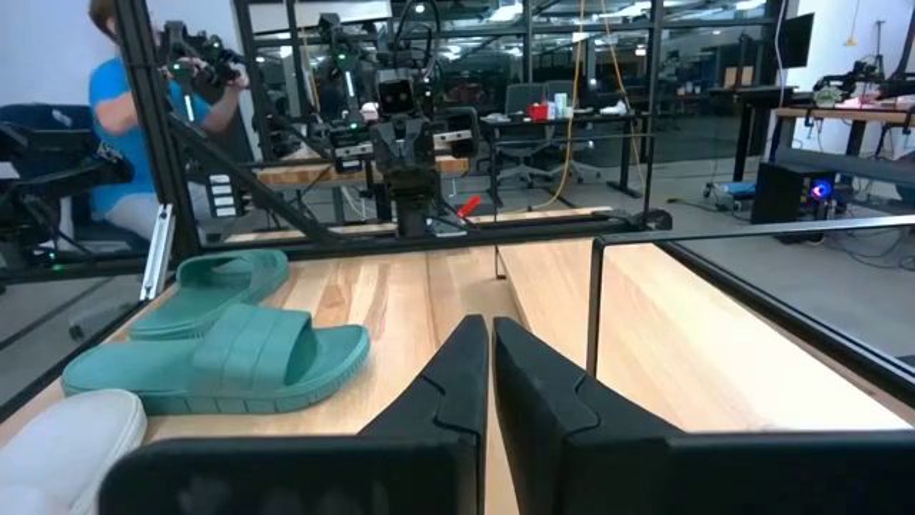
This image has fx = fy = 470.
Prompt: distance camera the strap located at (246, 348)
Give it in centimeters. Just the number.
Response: 38.5

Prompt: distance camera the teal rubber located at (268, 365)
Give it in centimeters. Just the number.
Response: 37.7

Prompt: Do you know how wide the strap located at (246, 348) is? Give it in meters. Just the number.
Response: 0.073

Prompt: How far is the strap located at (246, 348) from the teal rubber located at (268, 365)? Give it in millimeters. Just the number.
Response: 26

